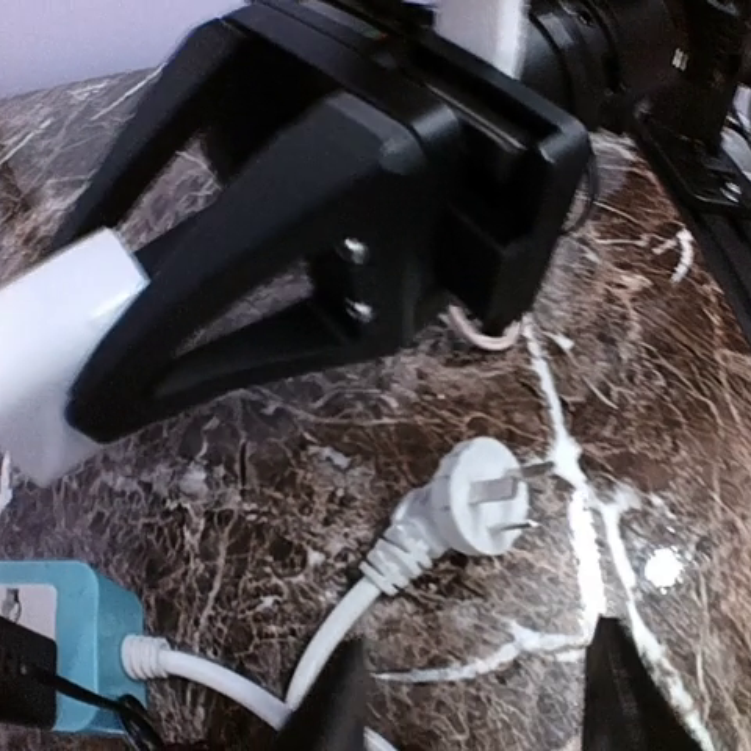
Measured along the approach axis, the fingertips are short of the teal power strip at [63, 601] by 15 mm.
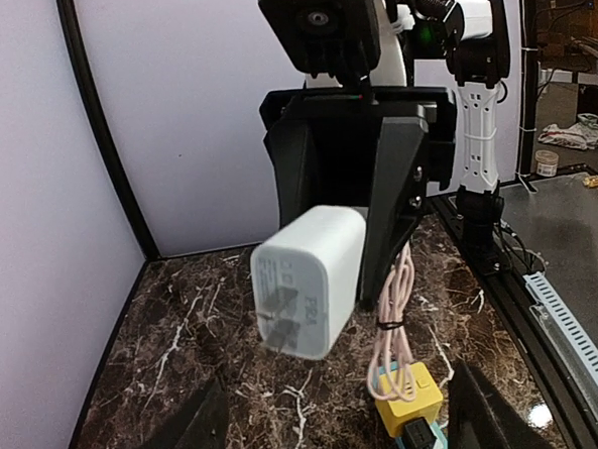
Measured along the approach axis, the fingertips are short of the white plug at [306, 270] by 23 mm.
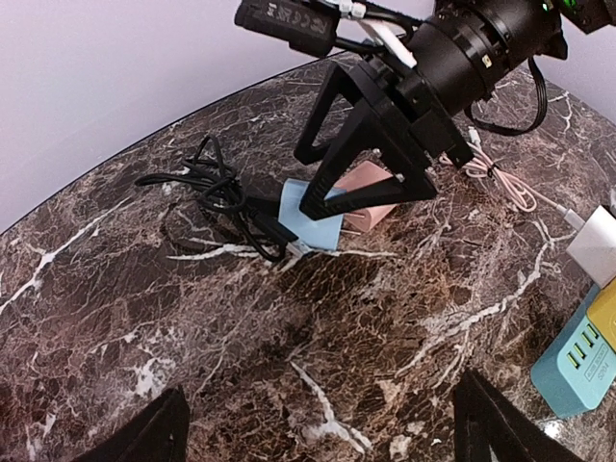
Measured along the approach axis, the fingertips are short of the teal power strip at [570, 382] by 28 mm.
